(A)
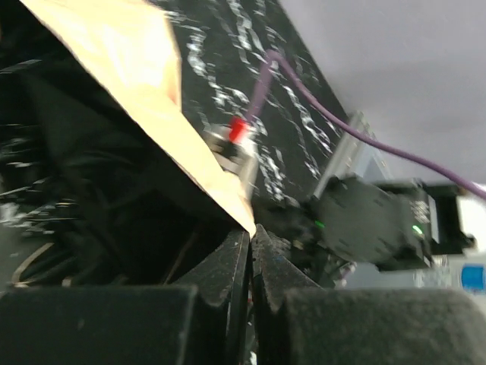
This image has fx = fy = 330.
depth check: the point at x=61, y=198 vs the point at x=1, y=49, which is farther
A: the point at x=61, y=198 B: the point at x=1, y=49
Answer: A
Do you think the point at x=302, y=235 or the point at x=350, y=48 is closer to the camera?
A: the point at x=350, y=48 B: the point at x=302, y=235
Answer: B
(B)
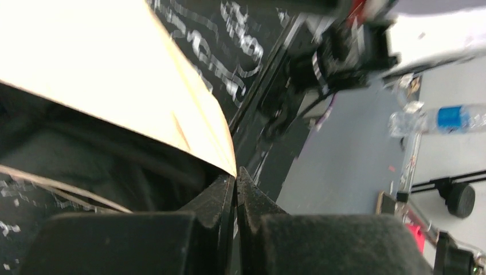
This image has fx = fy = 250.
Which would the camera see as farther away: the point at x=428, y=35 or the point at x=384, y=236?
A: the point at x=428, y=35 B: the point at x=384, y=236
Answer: A
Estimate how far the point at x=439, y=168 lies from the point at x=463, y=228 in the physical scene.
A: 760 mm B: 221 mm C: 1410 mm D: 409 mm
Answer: D
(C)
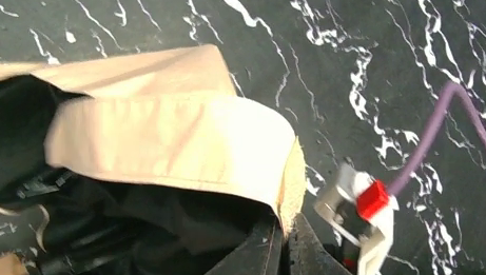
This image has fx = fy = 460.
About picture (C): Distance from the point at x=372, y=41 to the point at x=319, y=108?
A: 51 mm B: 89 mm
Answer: B
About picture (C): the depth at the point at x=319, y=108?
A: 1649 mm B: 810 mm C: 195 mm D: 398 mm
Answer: D
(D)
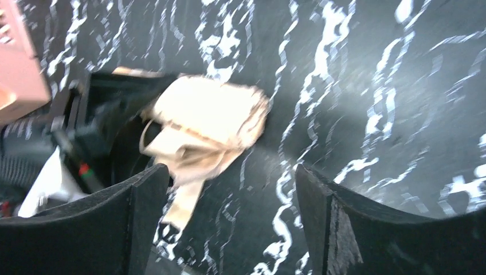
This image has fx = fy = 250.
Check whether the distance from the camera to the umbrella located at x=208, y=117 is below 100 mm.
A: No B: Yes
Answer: A
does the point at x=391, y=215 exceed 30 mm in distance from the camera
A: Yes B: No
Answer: A
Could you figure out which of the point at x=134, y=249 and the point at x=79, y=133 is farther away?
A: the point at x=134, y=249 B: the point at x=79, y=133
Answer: B
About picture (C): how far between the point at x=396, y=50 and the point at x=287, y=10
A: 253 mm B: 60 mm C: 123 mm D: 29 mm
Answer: C
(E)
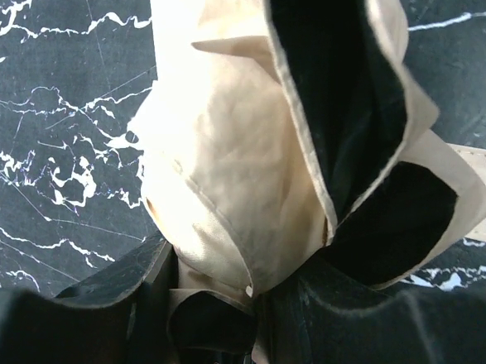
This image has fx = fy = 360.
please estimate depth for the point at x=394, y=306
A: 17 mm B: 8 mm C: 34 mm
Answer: C
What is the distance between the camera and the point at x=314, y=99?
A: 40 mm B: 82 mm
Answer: B
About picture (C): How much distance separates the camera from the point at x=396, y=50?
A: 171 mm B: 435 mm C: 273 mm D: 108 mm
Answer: B
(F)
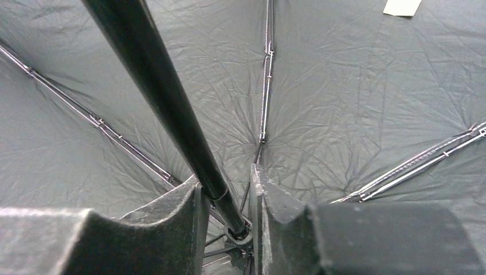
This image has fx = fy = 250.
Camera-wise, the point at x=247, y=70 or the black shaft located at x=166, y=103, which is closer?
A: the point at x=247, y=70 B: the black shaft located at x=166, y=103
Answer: B
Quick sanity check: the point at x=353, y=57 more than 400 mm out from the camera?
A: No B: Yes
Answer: A
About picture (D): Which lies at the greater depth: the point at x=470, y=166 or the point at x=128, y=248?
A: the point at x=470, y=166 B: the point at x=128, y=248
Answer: A
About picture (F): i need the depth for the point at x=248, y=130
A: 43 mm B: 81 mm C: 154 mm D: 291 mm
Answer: D
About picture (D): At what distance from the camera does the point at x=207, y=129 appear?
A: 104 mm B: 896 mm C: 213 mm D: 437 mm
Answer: C
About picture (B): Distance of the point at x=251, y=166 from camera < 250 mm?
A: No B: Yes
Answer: A
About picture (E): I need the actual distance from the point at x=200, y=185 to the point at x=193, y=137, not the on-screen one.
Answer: 13 mm
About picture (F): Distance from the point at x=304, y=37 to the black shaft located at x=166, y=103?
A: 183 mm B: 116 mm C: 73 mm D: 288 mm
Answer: D
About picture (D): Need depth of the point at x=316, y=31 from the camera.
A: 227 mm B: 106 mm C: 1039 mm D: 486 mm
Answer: A
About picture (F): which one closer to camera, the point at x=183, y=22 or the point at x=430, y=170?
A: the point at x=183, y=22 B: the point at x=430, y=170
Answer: B
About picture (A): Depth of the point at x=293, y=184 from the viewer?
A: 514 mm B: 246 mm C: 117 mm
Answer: A
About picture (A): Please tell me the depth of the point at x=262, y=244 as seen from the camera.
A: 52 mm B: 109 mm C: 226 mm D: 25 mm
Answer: B
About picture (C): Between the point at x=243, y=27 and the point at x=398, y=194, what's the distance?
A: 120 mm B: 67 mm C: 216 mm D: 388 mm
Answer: C
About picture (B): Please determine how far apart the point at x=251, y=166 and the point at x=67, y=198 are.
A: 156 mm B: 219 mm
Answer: B
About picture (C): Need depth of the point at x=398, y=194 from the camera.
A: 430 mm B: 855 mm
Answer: A
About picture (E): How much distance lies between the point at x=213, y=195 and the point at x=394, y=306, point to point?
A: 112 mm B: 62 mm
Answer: B
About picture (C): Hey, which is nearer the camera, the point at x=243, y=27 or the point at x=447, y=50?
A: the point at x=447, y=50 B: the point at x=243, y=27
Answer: B
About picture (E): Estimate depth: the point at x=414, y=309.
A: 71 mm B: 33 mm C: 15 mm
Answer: B
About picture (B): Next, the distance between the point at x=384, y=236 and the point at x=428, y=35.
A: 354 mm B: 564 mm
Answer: A
